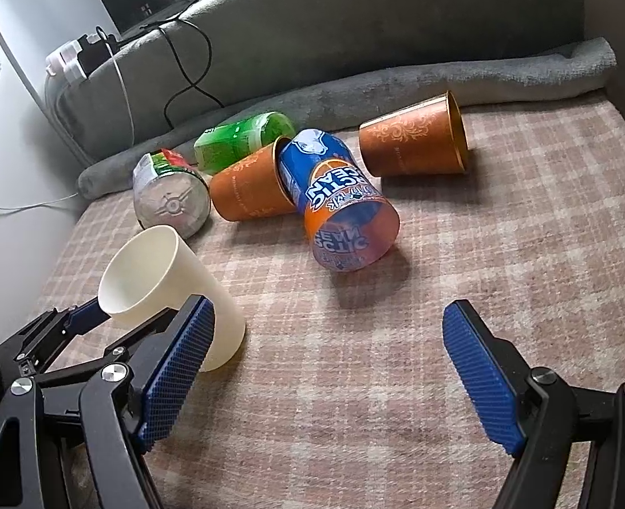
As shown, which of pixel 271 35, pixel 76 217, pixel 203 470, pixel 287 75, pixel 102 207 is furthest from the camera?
pixel 76 217

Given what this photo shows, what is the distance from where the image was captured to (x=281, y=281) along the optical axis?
0.291m

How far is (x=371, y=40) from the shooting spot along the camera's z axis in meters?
0.340

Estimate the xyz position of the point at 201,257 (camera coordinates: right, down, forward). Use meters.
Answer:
(-0.113, 0.004, 0.350)

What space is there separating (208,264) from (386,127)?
8.28 inches

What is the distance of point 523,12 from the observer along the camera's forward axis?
0.266m

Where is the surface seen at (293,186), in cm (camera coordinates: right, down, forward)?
(-1.5, -5.3, 27.4)

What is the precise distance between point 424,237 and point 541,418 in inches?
8.37

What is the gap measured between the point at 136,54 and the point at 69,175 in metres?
0.334

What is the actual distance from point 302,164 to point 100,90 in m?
0.424

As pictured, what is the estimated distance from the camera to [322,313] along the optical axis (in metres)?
0.255

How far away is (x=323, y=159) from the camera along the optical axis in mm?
265

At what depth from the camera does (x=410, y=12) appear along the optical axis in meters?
0.303

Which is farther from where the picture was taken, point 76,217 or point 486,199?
point 76,217

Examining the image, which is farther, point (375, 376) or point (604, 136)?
point (604, 136)

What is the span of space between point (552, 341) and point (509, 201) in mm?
122

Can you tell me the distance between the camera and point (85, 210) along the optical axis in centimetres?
62.2

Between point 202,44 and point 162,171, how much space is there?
0.185 m

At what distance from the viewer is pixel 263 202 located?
0.306 meters

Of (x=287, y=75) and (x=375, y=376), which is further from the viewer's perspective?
(x=287, y=75)

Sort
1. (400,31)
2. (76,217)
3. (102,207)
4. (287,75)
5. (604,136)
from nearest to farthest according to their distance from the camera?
(604,136) → (400,31) → (287,75) → (102,207) → (76,217)

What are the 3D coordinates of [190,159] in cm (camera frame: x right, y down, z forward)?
(-16.8, -12.6, 45.1)

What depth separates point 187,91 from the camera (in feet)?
1.423
